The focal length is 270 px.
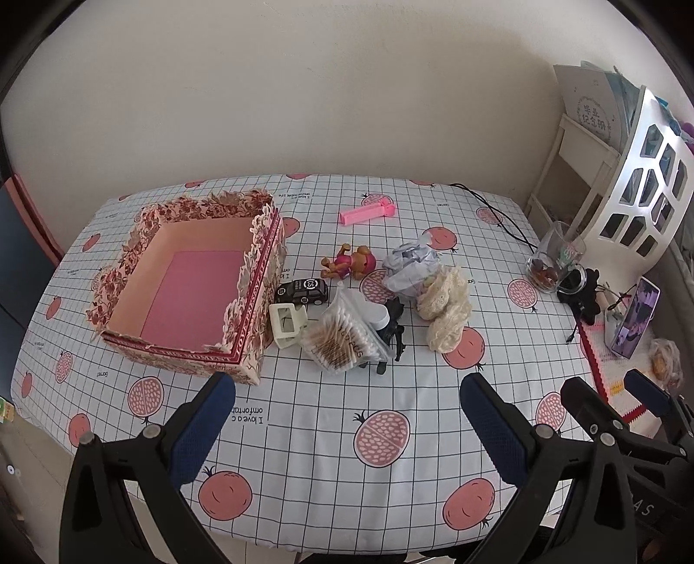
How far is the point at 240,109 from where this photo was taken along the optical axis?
48.6 cm

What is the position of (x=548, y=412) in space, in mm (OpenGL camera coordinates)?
(291, -164, -274)

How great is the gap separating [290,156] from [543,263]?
2.030 feet

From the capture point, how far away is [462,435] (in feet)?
0.884

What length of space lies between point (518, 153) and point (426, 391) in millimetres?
648

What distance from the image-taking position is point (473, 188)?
2.072ft

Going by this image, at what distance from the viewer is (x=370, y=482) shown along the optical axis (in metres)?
0.241

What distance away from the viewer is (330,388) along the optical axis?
1.002 feet

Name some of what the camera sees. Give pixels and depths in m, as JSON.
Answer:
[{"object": "crumpled grey wad", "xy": [410, 265], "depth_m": 0.350}, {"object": "flowered box", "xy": [187, 282], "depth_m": 0.389}, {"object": "table", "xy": [304, 417], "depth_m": 0.284}, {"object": "black toy car", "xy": [302, 292], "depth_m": 0.353}, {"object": "pink clip", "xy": [368, 214], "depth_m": 0.468}]

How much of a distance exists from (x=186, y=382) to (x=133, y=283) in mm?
176

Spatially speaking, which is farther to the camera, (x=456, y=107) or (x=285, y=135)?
(x=285, y=135)

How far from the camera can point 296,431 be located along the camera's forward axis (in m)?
0.274

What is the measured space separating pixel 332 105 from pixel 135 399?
677 millimetres

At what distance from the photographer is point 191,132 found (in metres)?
0.517

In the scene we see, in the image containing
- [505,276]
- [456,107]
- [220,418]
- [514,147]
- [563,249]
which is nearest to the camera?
[220,418]

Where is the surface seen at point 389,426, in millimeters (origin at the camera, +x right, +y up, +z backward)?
(51, -147, -280)

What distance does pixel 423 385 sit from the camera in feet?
1.010

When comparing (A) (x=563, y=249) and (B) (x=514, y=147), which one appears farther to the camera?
(B) (x=514, y=147)
